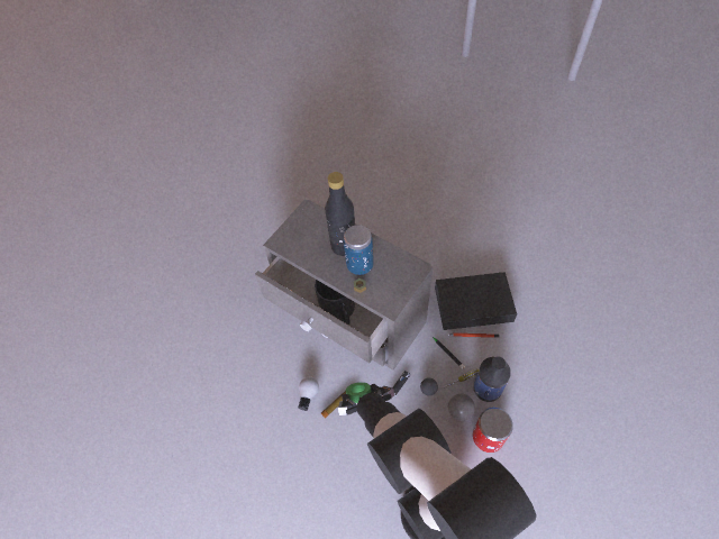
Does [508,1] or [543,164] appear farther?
[508,1]

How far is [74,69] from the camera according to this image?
6.799 ft

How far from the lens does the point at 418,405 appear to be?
4.399 feet

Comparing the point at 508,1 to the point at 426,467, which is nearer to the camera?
the point at 426,467

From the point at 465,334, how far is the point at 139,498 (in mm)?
865

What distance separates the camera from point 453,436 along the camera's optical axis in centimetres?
129.9

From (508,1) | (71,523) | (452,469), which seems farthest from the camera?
(508,1)

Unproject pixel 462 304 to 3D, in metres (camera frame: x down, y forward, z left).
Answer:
(0.091, 1.427, -0.265)

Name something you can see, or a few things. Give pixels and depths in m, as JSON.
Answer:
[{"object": "bottle", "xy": [338, 212], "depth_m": 1.120}, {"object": "jar", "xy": [358, 249], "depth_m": 1.133}, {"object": "bulb", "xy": [307, 392], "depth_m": 1.328}]

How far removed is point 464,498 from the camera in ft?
2.530

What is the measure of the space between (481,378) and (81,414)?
977mm

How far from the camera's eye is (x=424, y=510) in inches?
40.77

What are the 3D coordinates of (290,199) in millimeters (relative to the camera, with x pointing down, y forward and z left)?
(-215, 1696, 211)

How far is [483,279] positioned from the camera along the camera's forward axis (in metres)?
1.464

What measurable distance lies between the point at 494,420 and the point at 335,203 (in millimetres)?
581

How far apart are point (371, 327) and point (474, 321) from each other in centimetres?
29.5

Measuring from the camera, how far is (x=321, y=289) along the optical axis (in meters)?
1.299

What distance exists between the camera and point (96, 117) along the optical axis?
6.328ft
